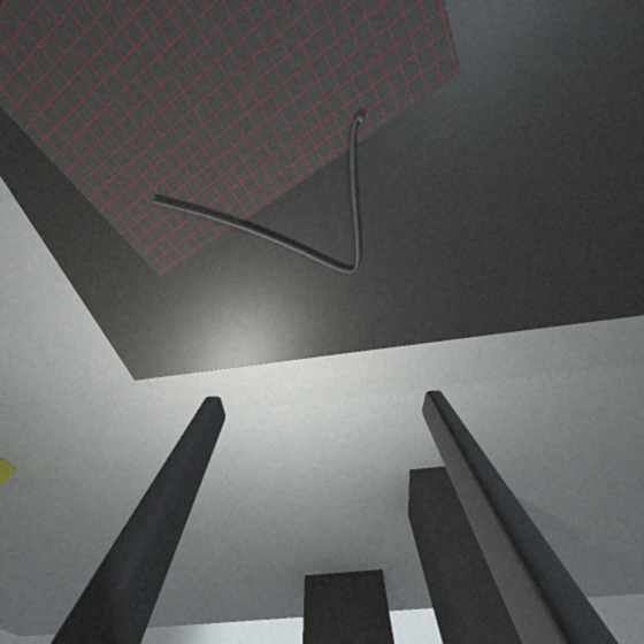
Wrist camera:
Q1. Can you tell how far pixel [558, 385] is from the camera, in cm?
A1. 131.6 centimeters, roughly.

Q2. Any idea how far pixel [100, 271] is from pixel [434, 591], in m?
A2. roughly 2.119 meters

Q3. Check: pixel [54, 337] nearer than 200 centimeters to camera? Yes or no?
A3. yes

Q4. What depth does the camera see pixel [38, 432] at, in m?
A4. I'd say 1.430 meters.

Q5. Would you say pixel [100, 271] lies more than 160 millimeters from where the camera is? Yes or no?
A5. yes

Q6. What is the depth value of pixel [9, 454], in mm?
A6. Roughly 1518 millimeters from the viewpoint.

